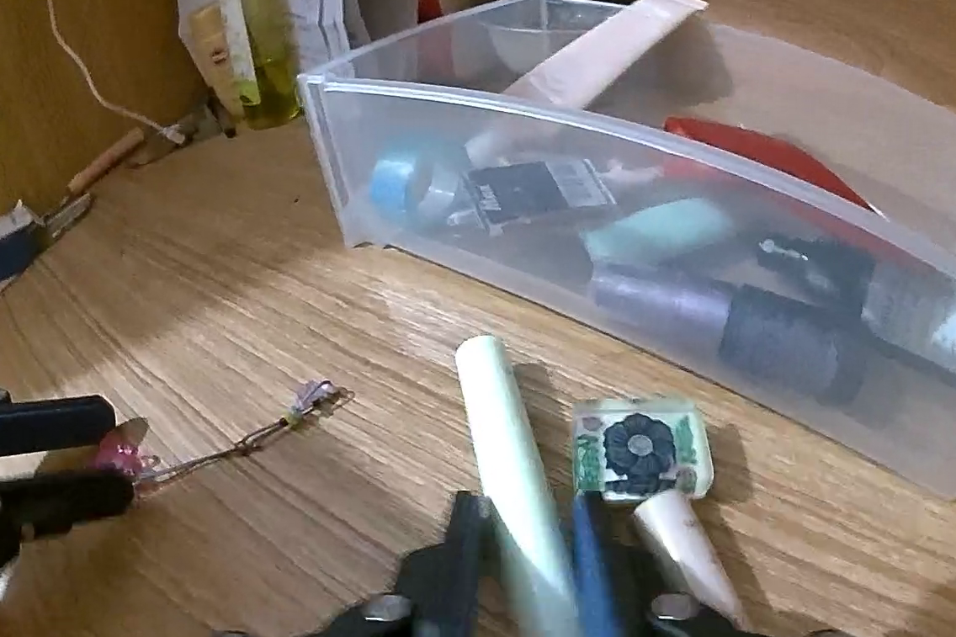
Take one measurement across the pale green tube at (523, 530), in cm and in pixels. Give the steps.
Physical span ≈ 1.3 cm
Endpoints: (498, 536), (557, 522)
Span in pixels = √((557 − 498)² + (536 − 522)²) = 61 px
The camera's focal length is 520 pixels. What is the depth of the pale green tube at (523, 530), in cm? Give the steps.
Depth = focal length × physical span ÷ span in pixels = 520 × 1.3 ÷ 61 = 11.1 cm
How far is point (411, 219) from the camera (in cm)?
18.0
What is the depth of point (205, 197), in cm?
25.3
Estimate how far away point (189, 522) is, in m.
0.13
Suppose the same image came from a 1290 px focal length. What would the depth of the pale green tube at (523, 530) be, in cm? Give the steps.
Depth = focal length × physical span ÷ span in pixels = 1290 × 1.3 ÷ 61 = 27.5 cm
